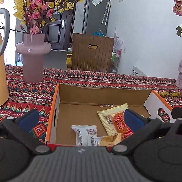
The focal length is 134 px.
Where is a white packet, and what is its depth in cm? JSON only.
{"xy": [84, 134], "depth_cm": 28.4}
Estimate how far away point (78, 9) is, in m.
4.243
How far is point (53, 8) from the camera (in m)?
0.465
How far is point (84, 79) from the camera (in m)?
0.632
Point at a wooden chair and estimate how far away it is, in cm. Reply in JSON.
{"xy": [92, 53], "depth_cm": 124.9}
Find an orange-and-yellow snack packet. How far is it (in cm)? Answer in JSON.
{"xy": [116, 120], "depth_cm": 34.1}
